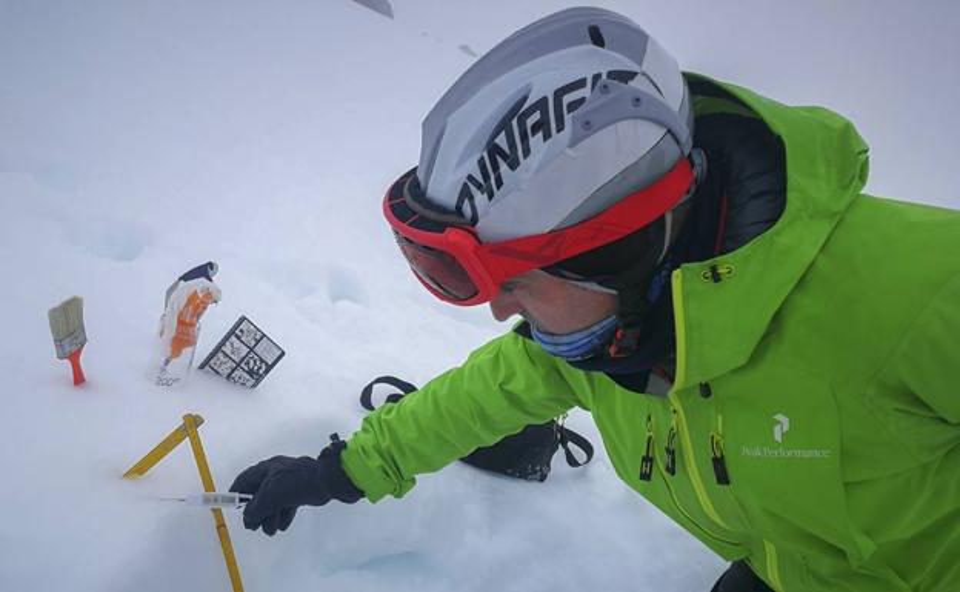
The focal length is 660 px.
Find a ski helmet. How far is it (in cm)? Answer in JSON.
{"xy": [546, 156], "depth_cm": 62.8}
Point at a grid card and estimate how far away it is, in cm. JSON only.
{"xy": [243, 354], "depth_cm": 116.7}
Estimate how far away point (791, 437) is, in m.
0.671
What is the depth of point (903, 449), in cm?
63.0
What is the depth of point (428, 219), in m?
0.670
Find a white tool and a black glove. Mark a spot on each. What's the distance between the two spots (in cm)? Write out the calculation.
White tool: pixel (214, 500), depth ~ 90.2 cm
Black glove: pixel (293, 488), depth ~ 93.1 cm
Gap across the image ~ 10.0 cm
Depth gap = 93.1 - 90.2 = 2.9 cm
Total distance = sqrt(gap across the image**2 + depth gap**2) = sqrt(10.0**2 + 2.9**2) = 10.4 cm
